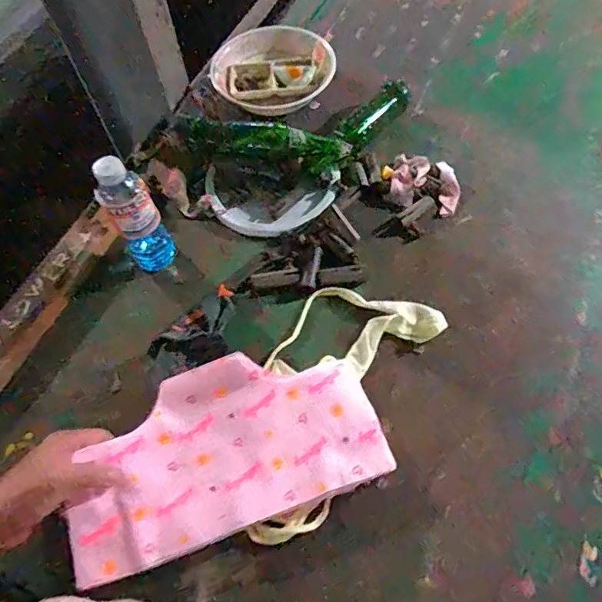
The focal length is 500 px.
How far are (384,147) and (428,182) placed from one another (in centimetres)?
8.8

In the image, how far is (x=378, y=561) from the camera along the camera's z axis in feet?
1.760

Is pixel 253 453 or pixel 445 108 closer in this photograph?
pixel 253 453

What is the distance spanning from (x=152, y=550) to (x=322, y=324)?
0.304 metres

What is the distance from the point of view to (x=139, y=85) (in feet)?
2.158

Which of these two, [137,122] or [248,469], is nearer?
[248,469]

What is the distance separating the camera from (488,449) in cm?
56.3

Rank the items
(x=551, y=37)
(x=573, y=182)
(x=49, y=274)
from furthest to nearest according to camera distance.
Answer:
(x=551, y=37)
(x=573, y=182)
(x=49, y=274)

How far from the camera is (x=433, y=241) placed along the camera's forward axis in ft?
2.235

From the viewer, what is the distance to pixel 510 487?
54.8 cm

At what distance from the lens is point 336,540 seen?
0.544 metres

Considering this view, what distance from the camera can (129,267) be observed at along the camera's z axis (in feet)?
2.239

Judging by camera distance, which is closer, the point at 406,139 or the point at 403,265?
the point at 403,265

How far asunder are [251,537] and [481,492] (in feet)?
0.807

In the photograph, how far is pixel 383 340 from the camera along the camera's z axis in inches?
24.25

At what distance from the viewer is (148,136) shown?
0.762 m

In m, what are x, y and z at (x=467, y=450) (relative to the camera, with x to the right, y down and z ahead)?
(0.182, 0.162, 0.563)

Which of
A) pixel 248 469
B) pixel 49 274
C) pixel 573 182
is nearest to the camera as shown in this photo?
pixel 248 469

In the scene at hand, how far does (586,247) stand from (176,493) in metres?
0.588

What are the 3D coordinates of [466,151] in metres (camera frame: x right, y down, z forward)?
(0.250, -0.228, 0.744)

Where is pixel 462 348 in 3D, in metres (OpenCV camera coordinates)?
(0.195, 0.056, 0.612)

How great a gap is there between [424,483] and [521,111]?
59.1 cm

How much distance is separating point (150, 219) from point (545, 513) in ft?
1.760
